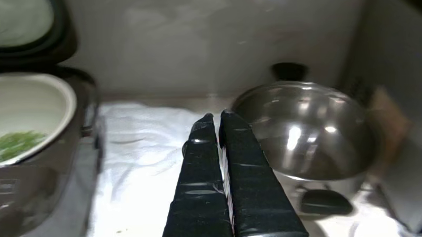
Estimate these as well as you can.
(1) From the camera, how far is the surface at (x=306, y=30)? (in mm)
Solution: around 691mm
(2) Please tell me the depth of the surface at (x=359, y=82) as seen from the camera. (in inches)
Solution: around 26.8in
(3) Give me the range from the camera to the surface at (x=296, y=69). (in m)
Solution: around 0.701m
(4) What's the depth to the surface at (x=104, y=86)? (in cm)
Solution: around 72.9cm
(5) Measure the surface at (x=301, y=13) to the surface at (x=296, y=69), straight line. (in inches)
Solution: around 4.2in
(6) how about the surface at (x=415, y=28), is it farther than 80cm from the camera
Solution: no
